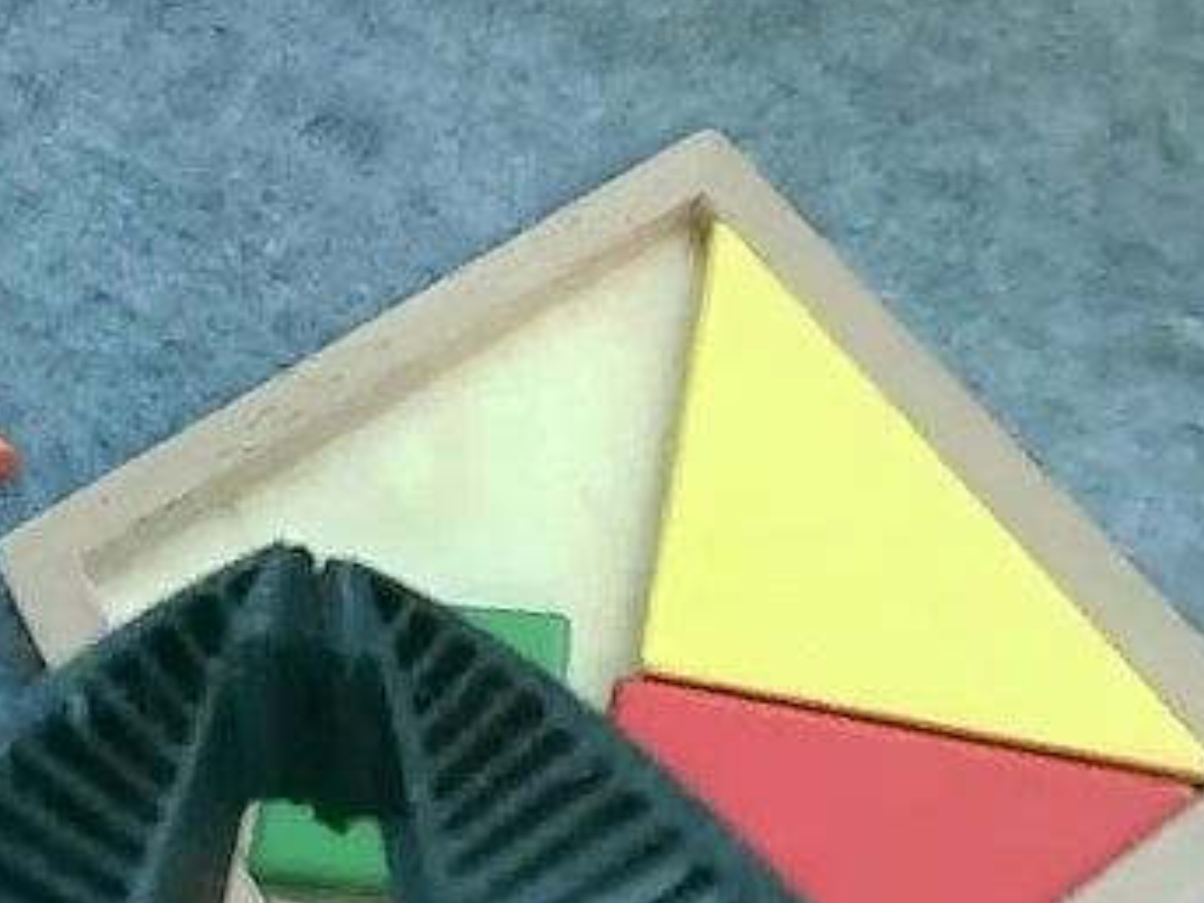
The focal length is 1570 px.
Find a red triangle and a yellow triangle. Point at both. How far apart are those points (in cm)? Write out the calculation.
Red triangle: pixel (876, 831), depth ≈ 18.6 cm
Yellow triangle: pixel (852, 544), depth ≈ 20.4 cm
Difference across the image ≈ 3.1 cm
Depth difference = 20.4 - 18.6 = 1.8 cm
Straight-line distance = √(difference across the image² + depth difference²) = √(3.1² + 1.8²) = 3.6 cm
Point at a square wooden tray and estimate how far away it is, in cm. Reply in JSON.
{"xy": [372, 372], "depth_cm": 22.7}
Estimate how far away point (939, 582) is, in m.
0.200
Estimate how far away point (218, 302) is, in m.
0.242
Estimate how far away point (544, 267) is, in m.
0.231
